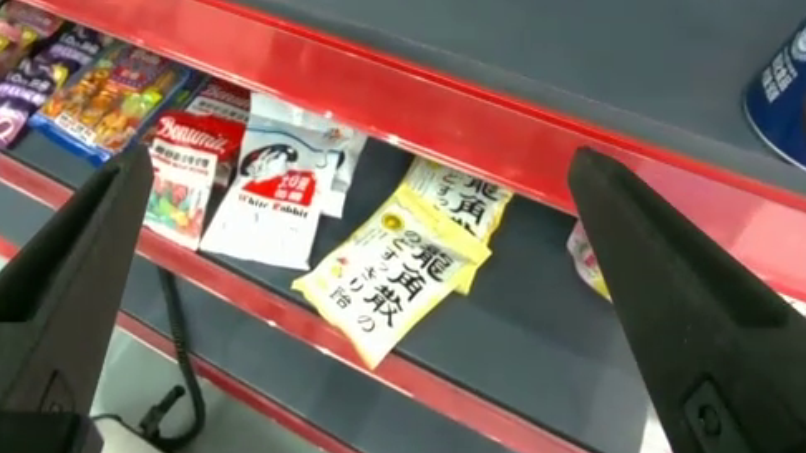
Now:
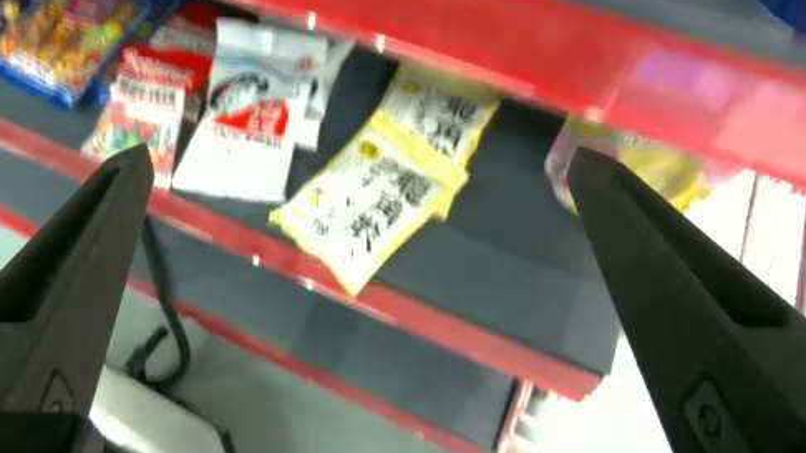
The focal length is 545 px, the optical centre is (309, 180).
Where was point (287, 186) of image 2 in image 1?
[311, 255]
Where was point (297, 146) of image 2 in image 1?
[323, 216]
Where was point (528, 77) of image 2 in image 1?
[542, 184]
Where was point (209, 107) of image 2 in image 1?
[240, 174]
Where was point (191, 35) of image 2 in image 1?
[226, 105]
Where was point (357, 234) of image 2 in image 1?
[378, 306]
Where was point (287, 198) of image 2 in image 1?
[311, 266]
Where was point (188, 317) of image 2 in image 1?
[204, 377]
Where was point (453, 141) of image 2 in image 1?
[476, 218]
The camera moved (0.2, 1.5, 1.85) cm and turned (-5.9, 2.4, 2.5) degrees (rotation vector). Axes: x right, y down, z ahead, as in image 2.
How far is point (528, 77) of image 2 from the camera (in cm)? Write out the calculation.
In image 1: (542, 184)
Lens distortion: small
With the camera's turn undone = (542, 184) rotated by (5.9, -2.4, -2.5) degrees = (515, 119)
Disparity in y = 119 - 77 = 42 px
Pixels from centre = 119 - 180 = -61 px
Depth = (focal length · move down - pixels from centre · move ahead) / disparity = (545 · 1.5 - (-61) · 1.85) / 42 = (817.5 - (-112.85)) / 42 = 930.35 / 42 = 22.2 cm
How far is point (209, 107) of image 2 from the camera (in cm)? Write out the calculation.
In image 1: (240, 174)
Lens distortion: small
With the camera's turn undone = (240, 174) rotated by (5.9, -2.4, -2.5) degrees = (215, 121)
Disparity in y = 121 - 107 = 14 px
Pixels from centre = 121 - 180 = -59 px
Depth = (focal length · move down - pixels from centre · move ahead) / disparity = (545 · 1.5 - (-59) · 1.85) / 14 = (817.5 - (-109.15)) / 14 = 926.65 / 14 = 66.2 cm
